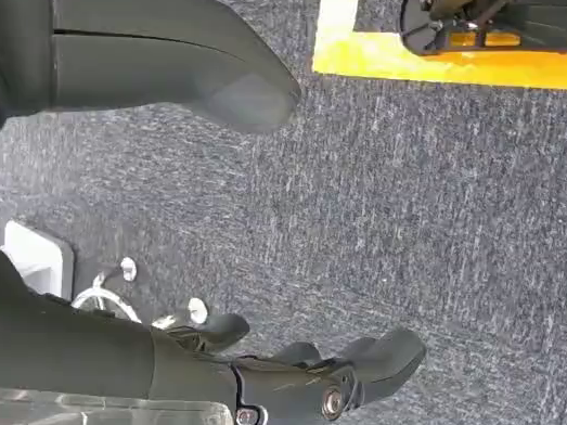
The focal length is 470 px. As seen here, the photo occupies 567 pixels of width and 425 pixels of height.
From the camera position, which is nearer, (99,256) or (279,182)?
(279,182)

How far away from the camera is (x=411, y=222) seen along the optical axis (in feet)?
2.218

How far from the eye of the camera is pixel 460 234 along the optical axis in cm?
63.6

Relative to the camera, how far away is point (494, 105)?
0.597 metres

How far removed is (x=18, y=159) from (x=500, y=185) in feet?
3.985

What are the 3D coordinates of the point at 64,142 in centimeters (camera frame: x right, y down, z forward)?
(-52.9, -16.9, 115.4)

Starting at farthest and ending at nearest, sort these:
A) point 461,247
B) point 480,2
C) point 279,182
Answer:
point 279,182 > point 461,247 > point 480,2

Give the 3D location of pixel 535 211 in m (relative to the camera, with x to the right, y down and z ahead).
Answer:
(0.317, -0.001, 0.580)

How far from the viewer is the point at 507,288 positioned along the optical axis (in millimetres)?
606

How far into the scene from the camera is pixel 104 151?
41.93 inches

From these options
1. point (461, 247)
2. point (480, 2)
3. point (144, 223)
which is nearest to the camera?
point (480, 2)

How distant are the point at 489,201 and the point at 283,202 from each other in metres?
0.333

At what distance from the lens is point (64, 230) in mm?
1196

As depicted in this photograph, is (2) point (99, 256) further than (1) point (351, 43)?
Yes

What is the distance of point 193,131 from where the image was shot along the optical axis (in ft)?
2.969

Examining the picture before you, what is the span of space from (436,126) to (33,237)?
106.8 centimetres

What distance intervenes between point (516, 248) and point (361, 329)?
26.7 centimetres

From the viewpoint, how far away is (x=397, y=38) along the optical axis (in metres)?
0.665

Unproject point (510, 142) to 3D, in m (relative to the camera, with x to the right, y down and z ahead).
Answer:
(0.289, -0.089, 0.591)

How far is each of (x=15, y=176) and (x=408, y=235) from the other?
1.119 m

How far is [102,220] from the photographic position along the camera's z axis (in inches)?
43.28

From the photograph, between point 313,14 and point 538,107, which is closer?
point 538,107

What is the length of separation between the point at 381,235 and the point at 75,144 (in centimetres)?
79.1
